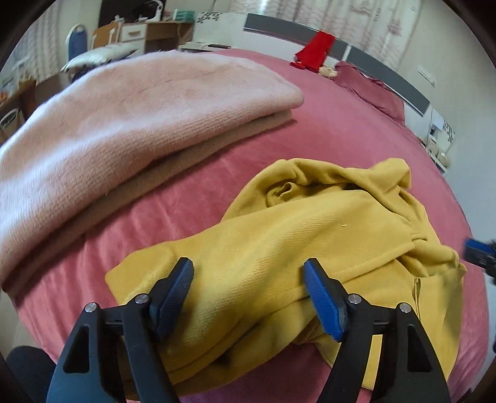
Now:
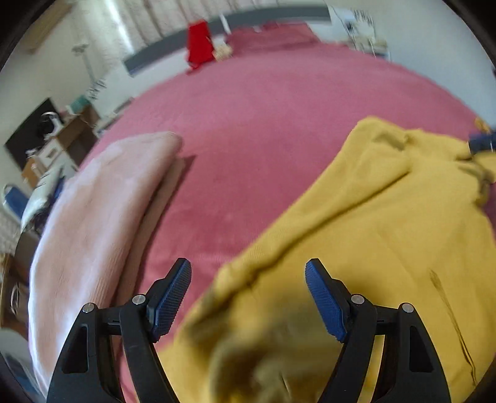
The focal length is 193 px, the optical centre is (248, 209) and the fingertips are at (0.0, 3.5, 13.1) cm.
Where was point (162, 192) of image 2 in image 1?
[269, 120]
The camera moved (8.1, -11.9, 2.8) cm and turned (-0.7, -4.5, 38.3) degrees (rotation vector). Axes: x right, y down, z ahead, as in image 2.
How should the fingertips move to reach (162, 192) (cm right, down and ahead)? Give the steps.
Match in image 1: (269, 120)
Lens distortion: too large to triangulate
Depth by eye ≈ 26.2 cm
Right of the camera ≈ -12.6 cm
Down from the camera ≈ -2.5 cm
Offset = (right, down, depth) − fingertips = (-12.6, -2.5, 26.2) − (0.0, 3.5, 13.1) = (-12.6, -6.0, 13.1) cm
Would the fingertips close on that exact spot? no
